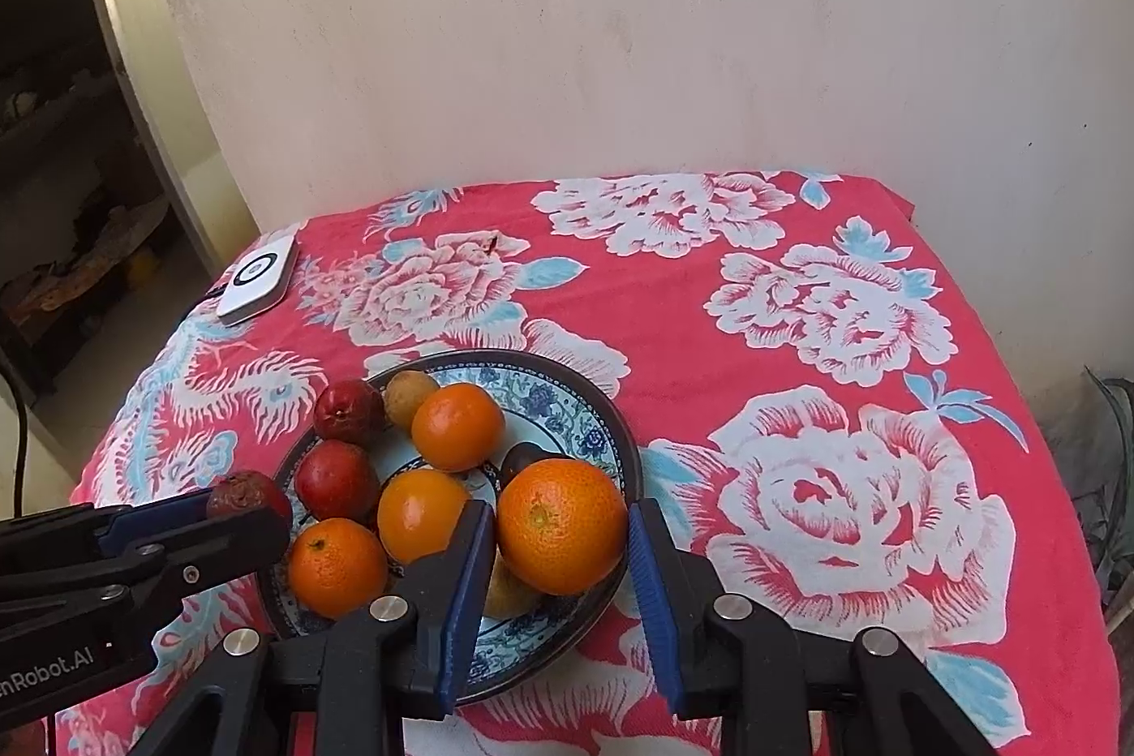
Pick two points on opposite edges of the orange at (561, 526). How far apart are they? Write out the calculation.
Actual size ~ 3.3 cm
Endpoints: (561, 459), (561, 594)
Size in the image = 594 - 459 = 135 px
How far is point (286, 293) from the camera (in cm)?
32.1
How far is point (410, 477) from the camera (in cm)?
15.0
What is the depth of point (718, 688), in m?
0.065
